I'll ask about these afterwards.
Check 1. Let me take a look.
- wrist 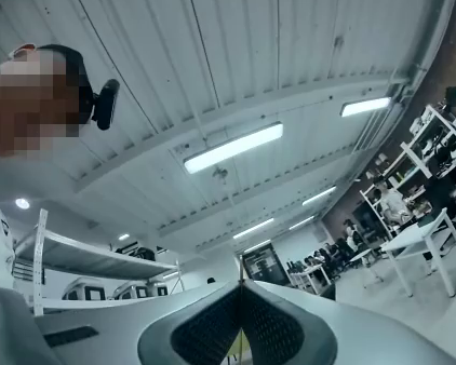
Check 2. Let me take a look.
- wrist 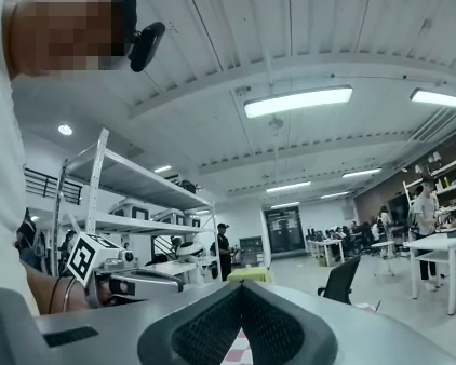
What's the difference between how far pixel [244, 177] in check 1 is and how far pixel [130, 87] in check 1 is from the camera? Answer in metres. 1.7 metres
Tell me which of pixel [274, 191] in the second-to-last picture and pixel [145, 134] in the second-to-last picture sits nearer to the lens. pixel [145, 134] in the second-to-last picture
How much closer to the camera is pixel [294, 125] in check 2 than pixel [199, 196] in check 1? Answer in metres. 0.4 metres
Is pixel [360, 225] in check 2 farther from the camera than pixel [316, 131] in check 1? yes
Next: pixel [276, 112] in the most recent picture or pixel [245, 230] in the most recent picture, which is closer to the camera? pixel [276, 112] in the most recent picture
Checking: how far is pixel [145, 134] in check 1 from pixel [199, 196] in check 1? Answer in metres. 1.5 metres
